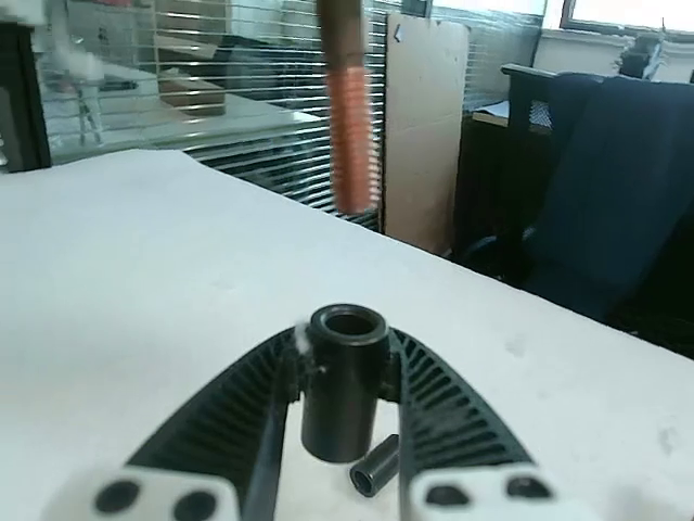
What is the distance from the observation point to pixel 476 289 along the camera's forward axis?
1.562ft

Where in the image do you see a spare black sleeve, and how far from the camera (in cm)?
(374, 475), 25.0 cm

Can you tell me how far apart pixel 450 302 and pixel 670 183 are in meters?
0.221

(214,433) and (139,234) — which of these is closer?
(214,433)

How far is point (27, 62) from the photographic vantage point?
60.2 centimetres

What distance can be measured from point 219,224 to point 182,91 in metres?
0.420

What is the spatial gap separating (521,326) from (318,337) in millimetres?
348

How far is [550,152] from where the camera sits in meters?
0.523

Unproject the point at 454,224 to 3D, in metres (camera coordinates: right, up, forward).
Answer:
(0.311, 0.118, 1.561)

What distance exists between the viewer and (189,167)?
72.8 centimetres

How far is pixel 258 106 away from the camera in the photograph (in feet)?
3.239

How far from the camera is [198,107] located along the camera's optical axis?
886mm

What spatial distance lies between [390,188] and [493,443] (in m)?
1.105

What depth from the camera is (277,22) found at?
0.965 m

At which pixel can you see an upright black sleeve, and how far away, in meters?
(345, 380), 0.116 meters

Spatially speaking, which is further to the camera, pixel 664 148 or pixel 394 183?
pixel 394 183

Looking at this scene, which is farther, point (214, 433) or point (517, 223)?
point (517, 223)

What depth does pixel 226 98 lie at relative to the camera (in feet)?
3.031

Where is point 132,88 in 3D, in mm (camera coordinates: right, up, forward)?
(-360, 276, 787)
